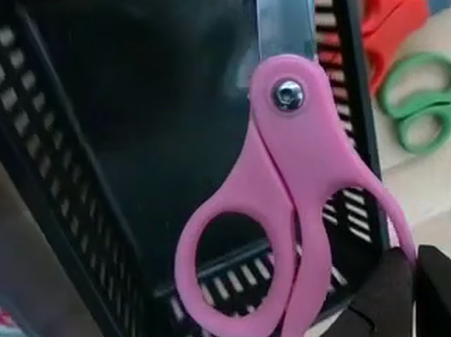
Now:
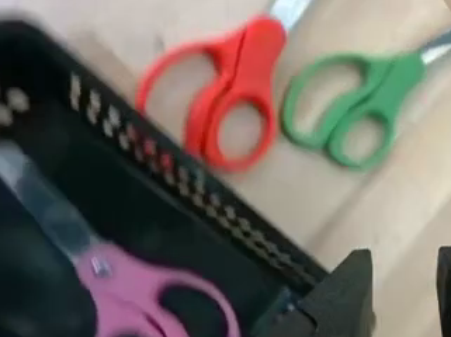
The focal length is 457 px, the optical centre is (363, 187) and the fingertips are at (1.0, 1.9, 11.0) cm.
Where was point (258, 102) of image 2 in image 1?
[376, 58]
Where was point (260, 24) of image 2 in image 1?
[415, 2]
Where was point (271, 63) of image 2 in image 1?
[404, 35]
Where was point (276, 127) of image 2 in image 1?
[375, 84]
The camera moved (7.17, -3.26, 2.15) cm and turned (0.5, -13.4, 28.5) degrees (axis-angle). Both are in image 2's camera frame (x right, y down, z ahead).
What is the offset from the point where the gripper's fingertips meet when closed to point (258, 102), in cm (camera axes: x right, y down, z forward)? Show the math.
In image 1: (376, 58)
Lens distortion: small
Corrected for the turn = (376, 58) rotated by (-0.5, 13.4, -28.5) degrees = (417, 43)
Parallax in x = 417 - 258 = 159 px
Pixels from centre = 417 - 363 = 54 px
Depth = (focal length × move right - pixels from centre × move ahead) / parallax = (457 × 7.17 - 54 × 2.15) / 159 = (3276.69 - 116.1) / 159 = 3160.59 / 159 = 19.9 cm
Right of the camera = (x - centre x) × depth / focal length = (258 - 363) × 19.9 / 457 = -4.6 cm
Down from the camera = (y - centre y) × depth / focal length = (102 - 187) × 19.9 / 457 = -3.7 cm
From the fingertips = (right, down, depth) - fingertips = (-4.6, -3.7, 19.9) - (1.0, 1.9, 11.0) = (-5.6, -5.6, 8.9) cm
Would closing now pinch that exact spot? no
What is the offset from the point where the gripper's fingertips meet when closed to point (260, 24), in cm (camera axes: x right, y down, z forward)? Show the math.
In image 1: (415, 2)
Lens distortion: small
Corrected for the turn = (415, 2) rotated by (-0.5, 13.4, -28.5) degrees = (424, -28)
Parallax in x = 424 - 260 = 164 px
Pixels from centre = 424 - 363 = 61 px
Depth = (focal length × move right - pixels from centre × move ahead) / parallax = (457 × 7.17 - 61 × 2.15) / 164 = (3276.69 - 131.15) / 164 = 3145.54 / 164 = 19.2 cm
Right of the camera = (x - centre x) × depth / focal length = (260 - 363) × 19.2 / 457 = -4.3 cm
Down from the camera = (y - centre y) × depth / focal length = (24 - 187) × 19.2 / 457 = -6.8 cm
From the fingertips = (right, down, depth) - fingertips = (-4.3, -6.8, 19.2) - (1.0, 1.9, 11.0) = (-5.3, -8.7, 8.2) cm
Would closing now pinch that exact spot? no
